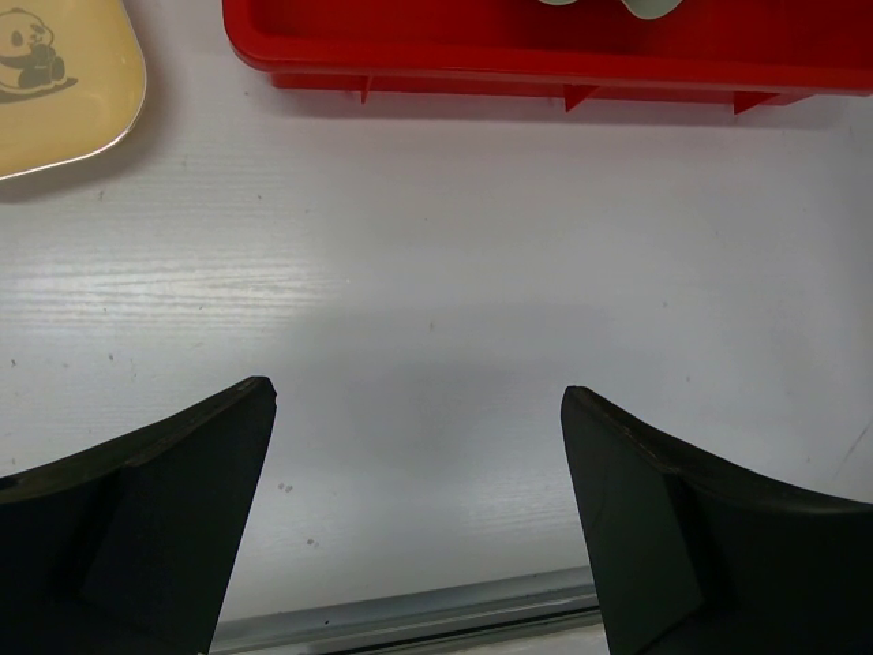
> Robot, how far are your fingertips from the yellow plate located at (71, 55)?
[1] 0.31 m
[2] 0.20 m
[1] 0.31 m
